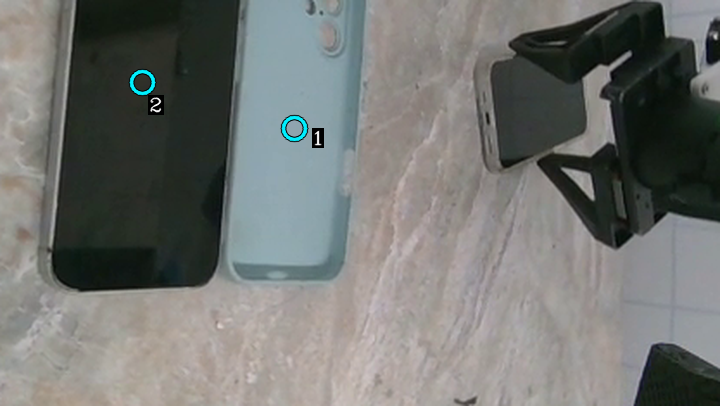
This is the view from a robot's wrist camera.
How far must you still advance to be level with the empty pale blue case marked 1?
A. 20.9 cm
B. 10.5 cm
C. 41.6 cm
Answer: A.
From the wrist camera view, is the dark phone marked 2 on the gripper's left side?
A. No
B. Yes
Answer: B.
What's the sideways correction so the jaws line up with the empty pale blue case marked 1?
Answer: 0.7 cm to the left.
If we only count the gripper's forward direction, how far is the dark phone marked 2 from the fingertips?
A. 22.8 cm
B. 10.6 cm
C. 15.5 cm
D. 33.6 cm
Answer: C.
